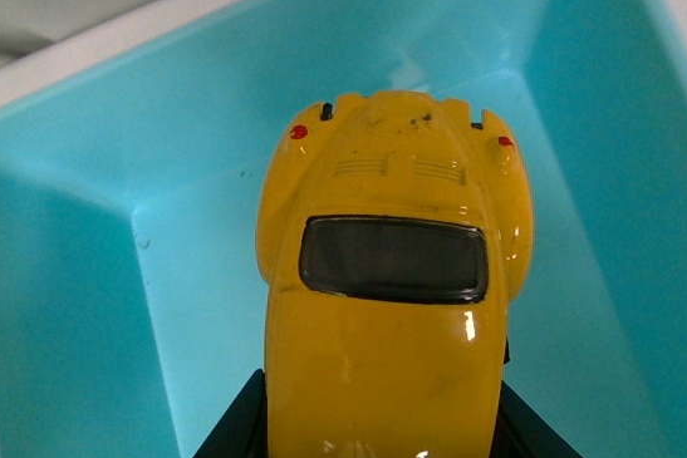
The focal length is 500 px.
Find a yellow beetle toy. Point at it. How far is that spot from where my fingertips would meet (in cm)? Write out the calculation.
Where the fingertips would meet: at (361, 372), depth ≈ 10.2 cm
Yellow beetle toy: at (387, 336), depth ≈ 7.1 cm
Forward = object depth - fingertip depth = 7.1 - 10.2 = -3.1 cm
Right of the fingertips ≈ 0.1 cm
Down from the fingertips ≈ -1.1 cm
Total distance = √(forward² + right² + down²) = √((-3.1)² + 0.1² + (-1.1)²) = 3.3 cm
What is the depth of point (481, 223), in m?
0.073
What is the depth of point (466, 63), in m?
0.226
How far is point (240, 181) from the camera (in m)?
0.261
